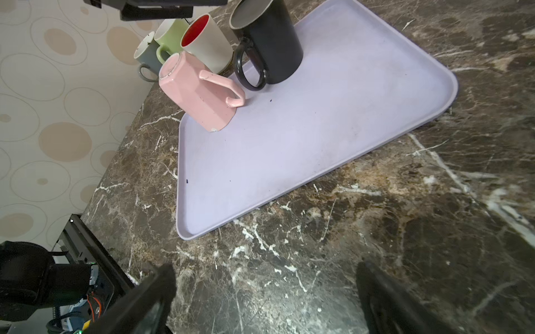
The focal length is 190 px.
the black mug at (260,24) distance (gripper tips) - 26.8 cm
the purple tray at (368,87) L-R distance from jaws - right by 12.7 cm
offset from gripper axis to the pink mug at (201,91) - left by 9.8 cm, up by 5.4 cm
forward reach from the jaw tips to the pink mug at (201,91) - 24.5 cm
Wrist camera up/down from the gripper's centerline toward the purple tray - up
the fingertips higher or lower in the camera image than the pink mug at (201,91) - lower
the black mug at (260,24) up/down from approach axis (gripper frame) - up by 13.1 cm
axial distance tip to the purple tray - 18.3 cm
